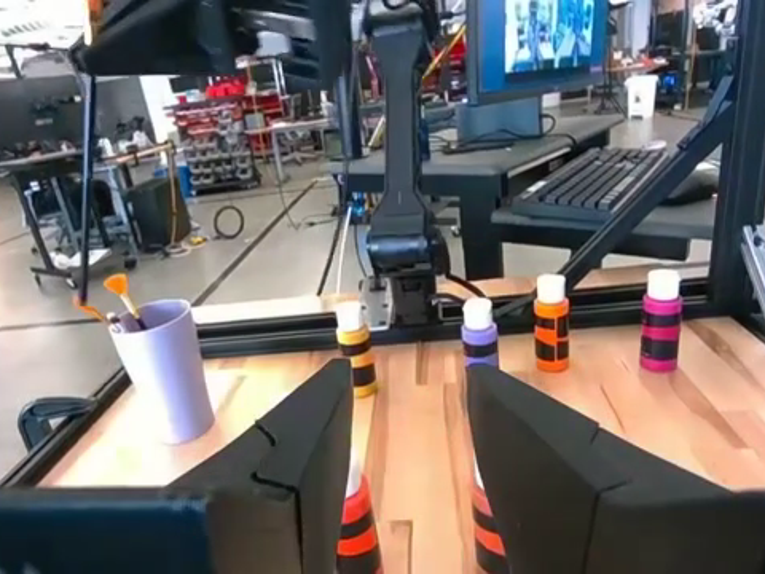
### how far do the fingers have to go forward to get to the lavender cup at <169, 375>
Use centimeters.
33.2 cm

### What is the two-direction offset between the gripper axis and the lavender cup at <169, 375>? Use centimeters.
Left: 19.4 cm, down: 18.4 cm

